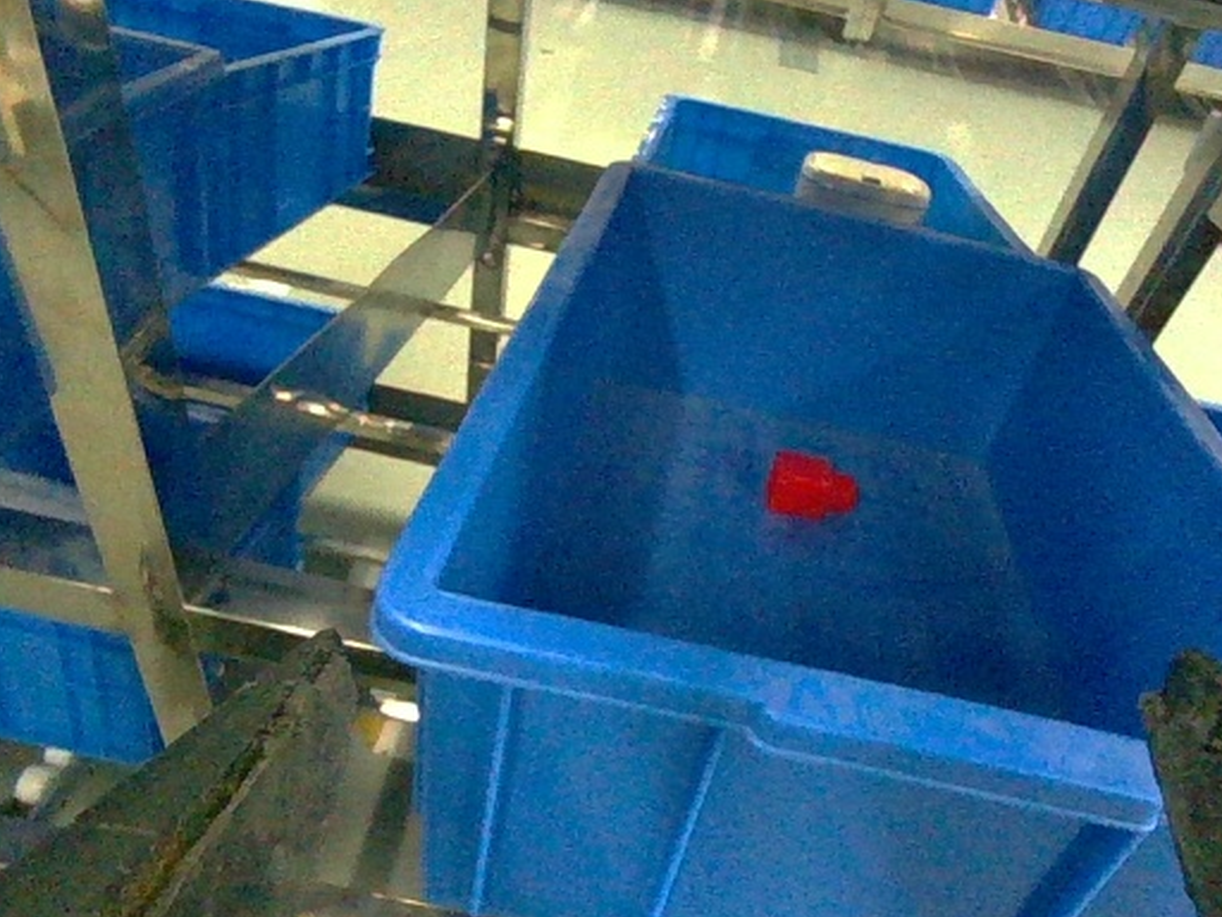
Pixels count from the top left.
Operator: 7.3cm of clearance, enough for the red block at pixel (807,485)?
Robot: yep
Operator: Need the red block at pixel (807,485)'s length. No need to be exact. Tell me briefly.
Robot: 7cm or so.
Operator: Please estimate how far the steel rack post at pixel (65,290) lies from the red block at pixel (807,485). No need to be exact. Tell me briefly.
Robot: Just about 44cm.
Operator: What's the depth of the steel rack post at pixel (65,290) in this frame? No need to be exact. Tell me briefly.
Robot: 36cm or so.
